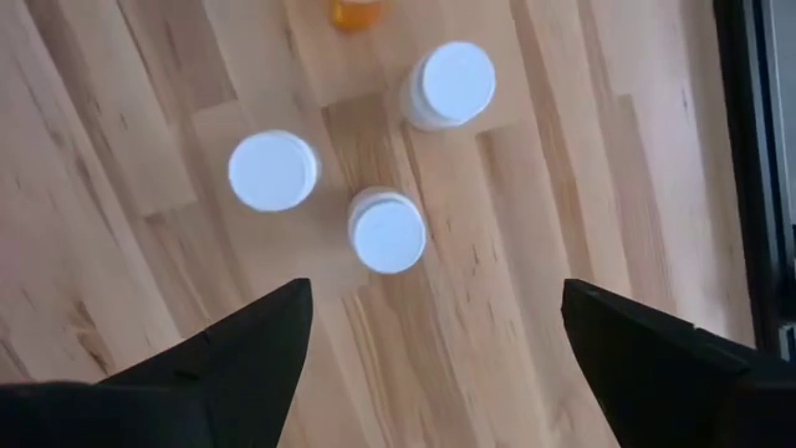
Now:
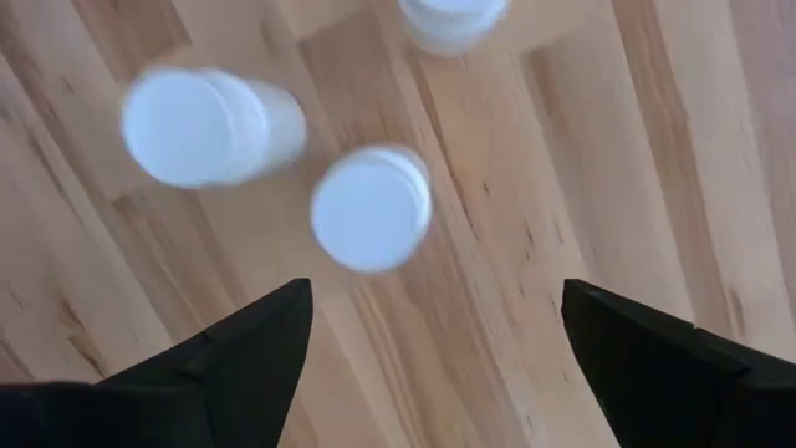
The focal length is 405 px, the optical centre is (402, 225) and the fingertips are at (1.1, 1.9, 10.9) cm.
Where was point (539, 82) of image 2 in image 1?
[487, 153]
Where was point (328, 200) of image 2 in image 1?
[368, 224]
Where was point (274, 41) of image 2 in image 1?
[303, 105]
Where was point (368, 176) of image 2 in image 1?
[393, 210]
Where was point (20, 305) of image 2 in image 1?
[32, 306]
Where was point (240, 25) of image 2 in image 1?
[278, 92]
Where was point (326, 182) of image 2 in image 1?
[355, 211]
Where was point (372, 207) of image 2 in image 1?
[396, 230]
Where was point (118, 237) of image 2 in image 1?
[144, 246]
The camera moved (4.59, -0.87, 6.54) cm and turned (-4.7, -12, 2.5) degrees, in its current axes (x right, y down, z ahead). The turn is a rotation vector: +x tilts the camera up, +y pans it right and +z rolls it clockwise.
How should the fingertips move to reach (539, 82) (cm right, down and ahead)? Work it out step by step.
Match in image 1: (487, 153)
Lens distortion: small
Corrected for the turn = (487, 153) rotated by (4.7, 12, -2.5) degrees = (579, 106)
Parallax in x = 579 - 539 = 40 px
Pixels from centre = 579 - 402 = 177 px
Depth = (focal length * move right - pixels from centre * move ahead) / parallax = (405 * 4.59 - 177 * 6.54) / 40 = (1858.95 - 1157.58) / 40 = 701.37 / 40 = 17.5 cm
Right of the camera = (x - centre x) * depth / focal length = (539 - 402) * 17.5 / 405 = 5.9 cm
Down from the camera = (y - centre y) * depth / focal length = (82 - 225) * 17.5 / 405 = -6.2 cm
Offset = (right, down, depth) - fingertips = (5.9, -6.2, 17.5) - (1.1, 1.9, 10.9) = (4.8, -8.1, 6.6) cm
If I closed now, would that point be between the fingertips? no
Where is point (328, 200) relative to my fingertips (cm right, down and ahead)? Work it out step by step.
Match in image 1: (368, 224)
Lens distortion: small
Corrected for the turn = (368, 224) rotated by (4.7, 12, -2.5) degrees = (452, 190)
Parallax in x = 452 - 328 = 124 px
Pixels from centre = 452 - 402 = 50 px
Depth = (focal length * move right - pixels from centre * move ahead) / parallax = (405 * 4.59 - 50 * 6.54) / 124 = (1858.95 - 327) / 124 = 1531.95 / 124 = 12.4 cm
Right of the camera = (x - centre x) * depth / focal length = (328 - 402) * 12.4 / 405 = -2.3 cm
Down from the camera = (y - centre y) * depth / focal length = (200 - 225) * 12.4 / 405 = -0.8 cm
Offset = (right, down, depth) - fingertips = (-2.3, -0.8, 12.4) - (1.1, 1.9, 10.9) = (-3.4, -2.7, 1.5) cm
If I closed now, would that point be between the fingertips? no
